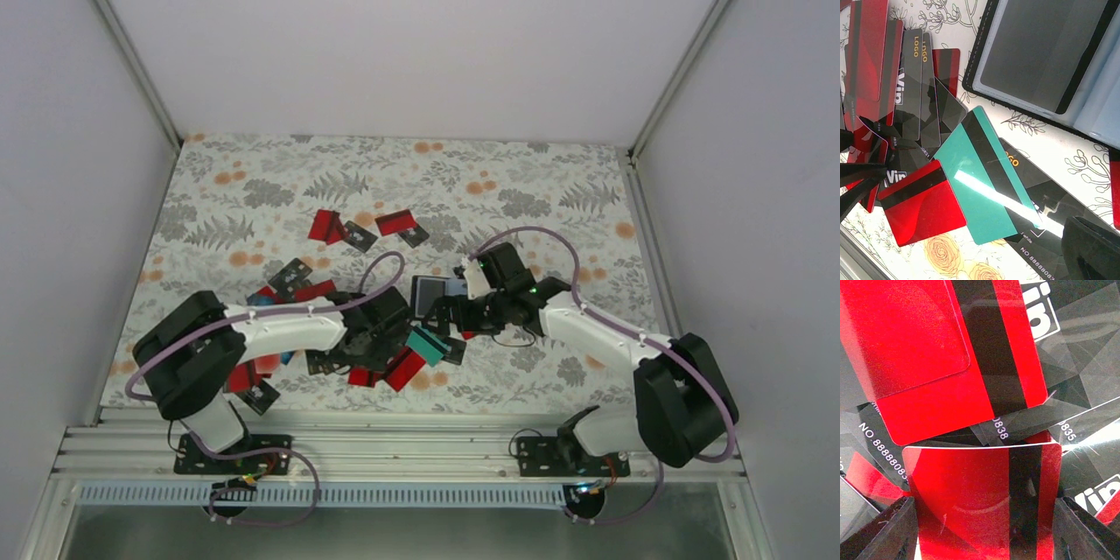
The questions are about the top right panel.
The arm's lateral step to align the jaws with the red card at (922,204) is 2 cm left.
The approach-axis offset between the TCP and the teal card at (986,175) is 7 cm.
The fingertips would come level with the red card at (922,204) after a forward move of 9 cm.
